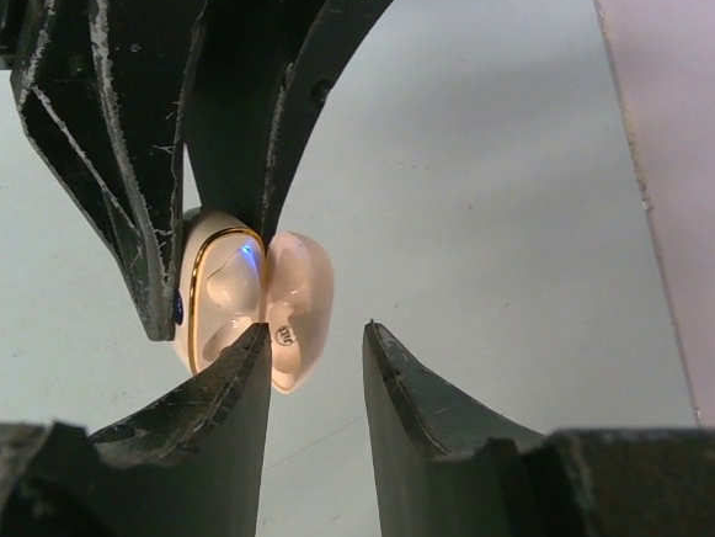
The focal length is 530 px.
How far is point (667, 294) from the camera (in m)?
0.630
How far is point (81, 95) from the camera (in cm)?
13.9
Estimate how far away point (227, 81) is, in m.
0.152
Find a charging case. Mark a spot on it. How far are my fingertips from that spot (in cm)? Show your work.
Where the fingertips would meet: pixel (316, 332), depth ≈ 14.9 cm
Charging case: pixel (250, 283), depth ≈ 14.4 cm
Forward = object depth - fingertip depth = 14.4 - 14.9 = -0.5 cm
Right of the fingertips ≈ -1.8 cm
Down from the fingertips ≈ -1.4 cm
Straight-line distance = sqrt(forward^2 + right^2 + down^2) = sqrt((-0.5)^2 + (-1.8)^2 + (-1.4)^2) = 2.3 cm
